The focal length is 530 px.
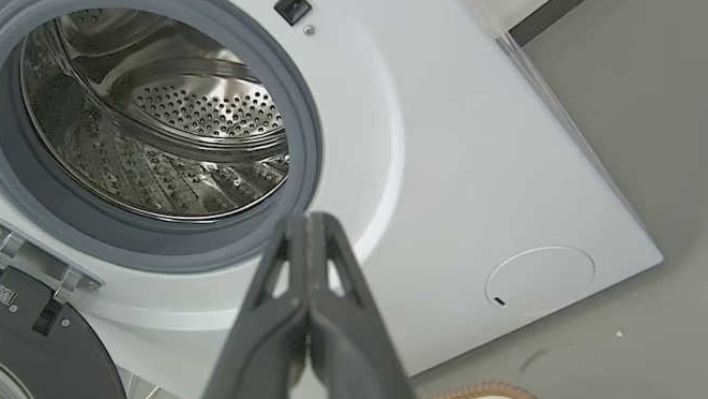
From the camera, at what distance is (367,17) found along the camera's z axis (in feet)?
1.307

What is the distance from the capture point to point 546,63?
3.198 feet

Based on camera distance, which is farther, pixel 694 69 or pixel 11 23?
pixel 694 69

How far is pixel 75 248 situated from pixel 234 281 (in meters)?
0.184

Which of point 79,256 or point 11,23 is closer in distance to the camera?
point 11,23

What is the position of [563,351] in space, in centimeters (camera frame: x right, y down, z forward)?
(23.9, 17.4, 63.7)

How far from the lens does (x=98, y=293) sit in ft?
2.029

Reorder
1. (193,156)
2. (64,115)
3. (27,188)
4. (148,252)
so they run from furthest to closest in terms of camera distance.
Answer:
(193,156), (64,115), (148,252), (27,188)

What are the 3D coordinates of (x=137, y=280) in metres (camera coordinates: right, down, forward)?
(-0.260, 0.096, 0.609)

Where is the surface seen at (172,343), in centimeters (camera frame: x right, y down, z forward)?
(-23.3, 18.3, 65.5)

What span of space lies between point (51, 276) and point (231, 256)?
21.1 centimetres

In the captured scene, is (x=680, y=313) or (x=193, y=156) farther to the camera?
(x=193, y=156)

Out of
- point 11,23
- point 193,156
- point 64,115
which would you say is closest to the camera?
point 11,23

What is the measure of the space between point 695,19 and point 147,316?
86.0cm

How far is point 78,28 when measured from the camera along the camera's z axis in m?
0.780

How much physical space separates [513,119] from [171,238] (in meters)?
0.403

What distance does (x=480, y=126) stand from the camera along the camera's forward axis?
465 mm

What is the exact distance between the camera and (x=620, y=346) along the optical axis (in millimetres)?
598

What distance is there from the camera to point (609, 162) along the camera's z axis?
2.471ft

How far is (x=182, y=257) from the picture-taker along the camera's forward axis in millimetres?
596

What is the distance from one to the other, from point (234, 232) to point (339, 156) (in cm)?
17.6

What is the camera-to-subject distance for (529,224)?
1.780 feet

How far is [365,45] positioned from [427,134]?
96 millimetres
